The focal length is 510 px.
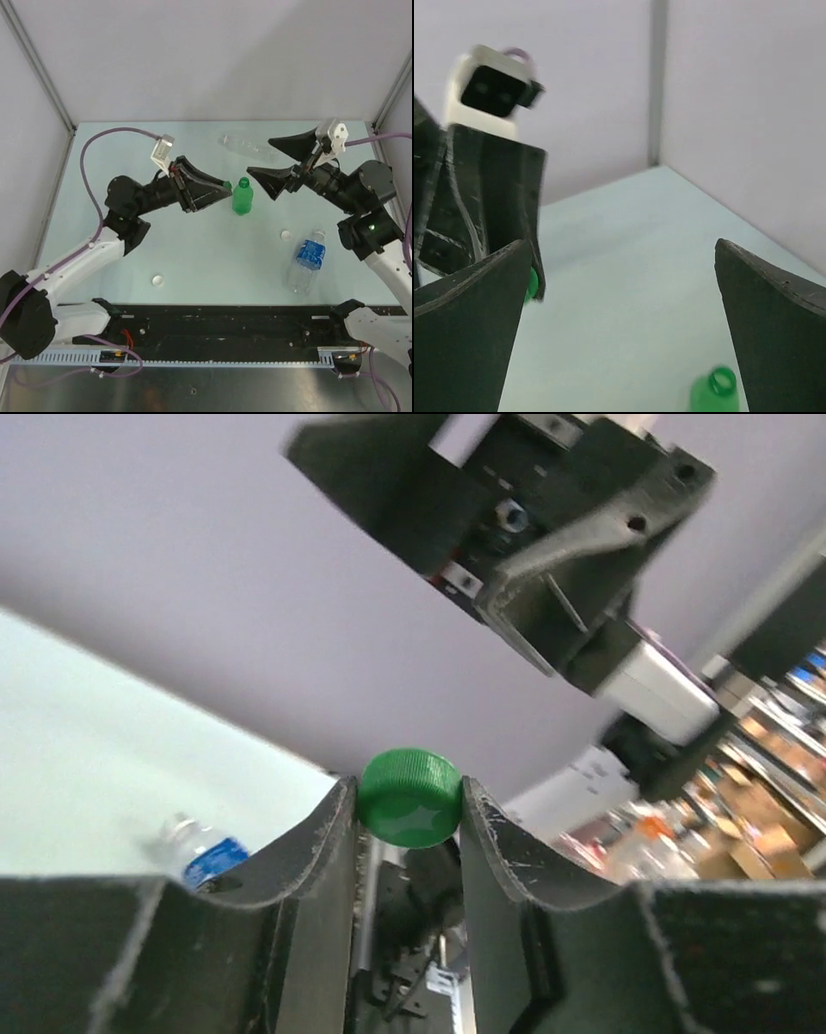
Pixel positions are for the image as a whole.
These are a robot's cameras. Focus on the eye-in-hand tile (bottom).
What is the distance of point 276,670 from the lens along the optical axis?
0.782 m

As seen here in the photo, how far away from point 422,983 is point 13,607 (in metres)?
0.770

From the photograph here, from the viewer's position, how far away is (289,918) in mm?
66

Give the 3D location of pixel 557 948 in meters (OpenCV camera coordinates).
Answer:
(0.015, 0.023, 0.053)

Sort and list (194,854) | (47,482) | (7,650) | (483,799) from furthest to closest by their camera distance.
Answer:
(47,482)
(7,650)
(194,854)
(483,799)

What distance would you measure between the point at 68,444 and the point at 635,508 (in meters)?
0.739

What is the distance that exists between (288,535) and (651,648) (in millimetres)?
512

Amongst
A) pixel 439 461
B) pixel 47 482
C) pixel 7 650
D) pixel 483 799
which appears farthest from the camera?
pixel 47 482

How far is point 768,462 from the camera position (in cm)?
64.9

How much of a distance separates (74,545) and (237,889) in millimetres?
812

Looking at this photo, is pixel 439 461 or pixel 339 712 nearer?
pixel 439 461

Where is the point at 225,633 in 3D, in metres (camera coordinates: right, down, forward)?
(-0.286, -0.142, 0.752)

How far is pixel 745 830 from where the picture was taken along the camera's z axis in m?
2.923

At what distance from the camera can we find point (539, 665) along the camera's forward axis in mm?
207

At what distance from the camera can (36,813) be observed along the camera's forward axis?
0.471 m

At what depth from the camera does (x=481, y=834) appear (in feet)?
0.344

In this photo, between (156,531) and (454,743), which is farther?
(454,743)

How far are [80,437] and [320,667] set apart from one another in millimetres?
417

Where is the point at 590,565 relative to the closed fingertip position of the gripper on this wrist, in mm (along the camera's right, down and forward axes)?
(73, -84, 58)

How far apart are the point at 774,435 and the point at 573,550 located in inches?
26.95

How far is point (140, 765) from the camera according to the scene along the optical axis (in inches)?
23.28

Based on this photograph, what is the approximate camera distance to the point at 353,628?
755 mm

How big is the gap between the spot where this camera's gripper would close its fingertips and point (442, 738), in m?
0.700

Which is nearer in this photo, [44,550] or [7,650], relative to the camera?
[7,650]

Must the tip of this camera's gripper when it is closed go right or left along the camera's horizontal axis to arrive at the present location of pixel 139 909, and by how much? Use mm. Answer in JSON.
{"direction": "left", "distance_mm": 18}

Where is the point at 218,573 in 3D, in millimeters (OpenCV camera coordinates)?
(-282, -219, 712)

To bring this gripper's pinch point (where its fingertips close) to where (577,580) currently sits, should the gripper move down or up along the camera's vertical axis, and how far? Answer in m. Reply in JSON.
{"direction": "up", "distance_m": 0.078}
